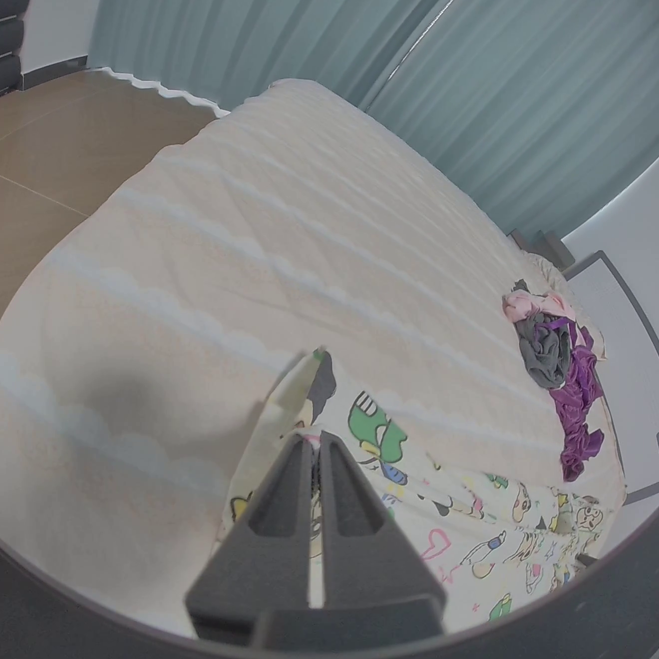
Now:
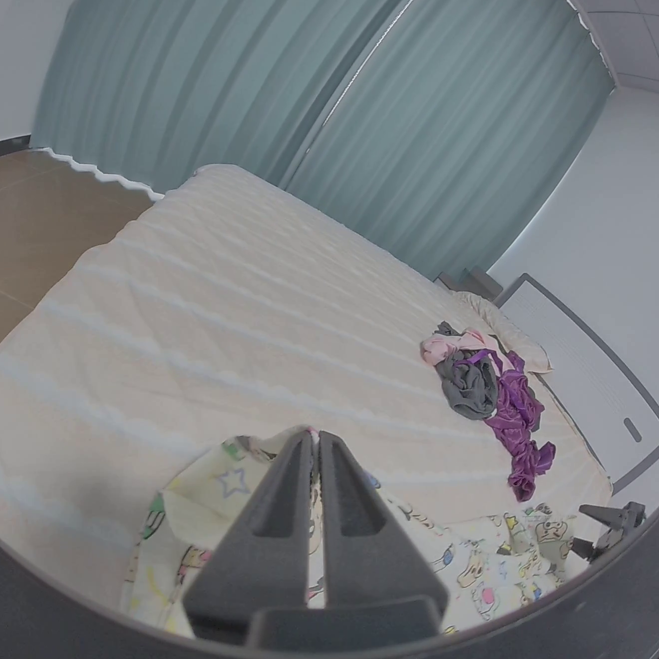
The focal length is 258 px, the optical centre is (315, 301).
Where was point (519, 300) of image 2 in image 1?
[589, 278]
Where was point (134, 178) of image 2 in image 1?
[200, 95]
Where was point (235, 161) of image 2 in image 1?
[312, 77]
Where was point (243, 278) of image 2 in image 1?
[341, 191]
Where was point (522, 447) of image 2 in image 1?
[576, 427]
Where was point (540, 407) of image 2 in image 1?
[599, 392]
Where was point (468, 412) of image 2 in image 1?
[540, 378]
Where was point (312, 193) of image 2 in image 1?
[392, 122]
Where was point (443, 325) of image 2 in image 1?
[521, 283]
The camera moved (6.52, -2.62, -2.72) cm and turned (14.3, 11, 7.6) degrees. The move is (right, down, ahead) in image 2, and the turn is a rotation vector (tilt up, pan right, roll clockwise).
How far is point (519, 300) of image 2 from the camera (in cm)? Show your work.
Same point in image 1: (589, 278)
Lens distortion: too large to triangulate
Depth ≈ 154.2 cm
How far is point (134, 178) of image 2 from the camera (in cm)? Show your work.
Same point in image 1: (200, 95)
Lens distortion: too large to triangulate
Depth ≈ 123.9 cm
